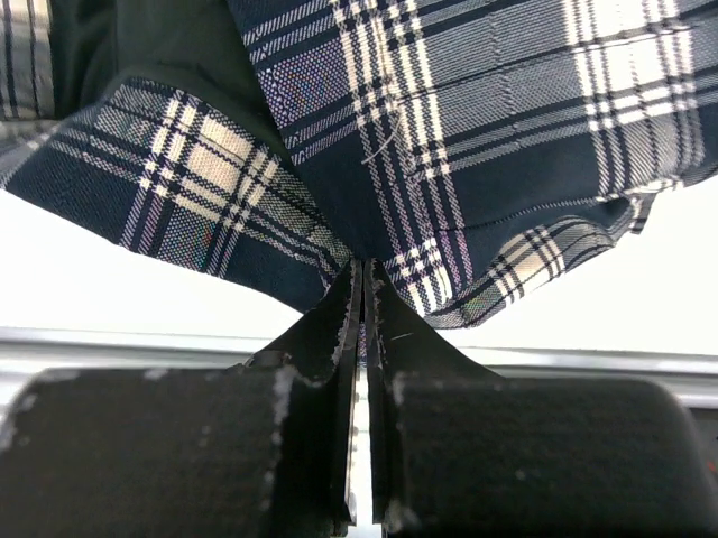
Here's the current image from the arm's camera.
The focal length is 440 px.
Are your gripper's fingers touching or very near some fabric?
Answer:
Yes, they are.
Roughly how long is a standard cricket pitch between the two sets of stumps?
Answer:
A standard cricket pitch is about 20 metres long between the stumps.
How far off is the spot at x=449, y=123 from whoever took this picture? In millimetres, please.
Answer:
157 mm
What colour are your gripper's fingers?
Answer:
Black.
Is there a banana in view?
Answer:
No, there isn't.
